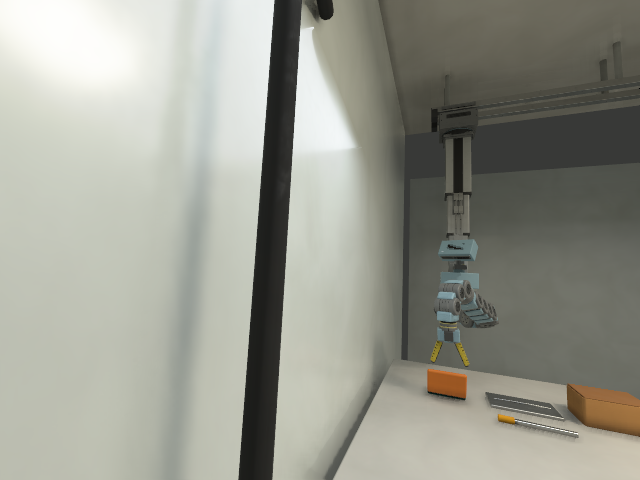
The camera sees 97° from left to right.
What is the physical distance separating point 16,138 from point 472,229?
161.88 inches

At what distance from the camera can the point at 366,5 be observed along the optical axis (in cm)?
117.6

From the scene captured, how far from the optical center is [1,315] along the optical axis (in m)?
0.19

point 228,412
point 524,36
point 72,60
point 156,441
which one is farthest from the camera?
point 524,36

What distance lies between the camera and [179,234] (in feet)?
1.05

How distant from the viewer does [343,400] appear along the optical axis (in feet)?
2.95

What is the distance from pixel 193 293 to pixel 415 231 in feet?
12.78

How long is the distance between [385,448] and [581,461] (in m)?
0.52

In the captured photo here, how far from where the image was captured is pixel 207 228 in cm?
35.8

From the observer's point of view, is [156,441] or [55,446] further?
[156,441]

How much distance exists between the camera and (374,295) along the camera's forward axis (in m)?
1.36

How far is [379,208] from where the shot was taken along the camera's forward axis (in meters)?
1.47

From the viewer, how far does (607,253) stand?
3.16 metres

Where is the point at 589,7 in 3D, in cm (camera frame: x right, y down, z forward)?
(132.2, -114.1, 139.9)

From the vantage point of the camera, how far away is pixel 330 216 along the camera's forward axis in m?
0.78

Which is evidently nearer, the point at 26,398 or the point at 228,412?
the point at 26,398

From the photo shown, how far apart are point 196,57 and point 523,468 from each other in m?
1.10

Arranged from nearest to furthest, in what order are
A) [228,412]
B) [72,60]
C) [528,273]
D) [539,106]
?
[72,60]
[228,412]
[539,106]
[528,273]

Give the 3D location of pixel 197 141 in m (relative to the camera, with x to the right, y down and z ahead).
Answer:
(-0.147, -0.118, 0.342)

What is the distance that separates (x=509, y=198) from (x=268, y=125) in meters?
4.07

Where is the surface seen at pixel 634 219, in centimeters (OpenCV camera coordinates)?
(342.9, -22.3, 310.8)

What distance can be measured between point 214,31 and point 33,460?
0.46 meters
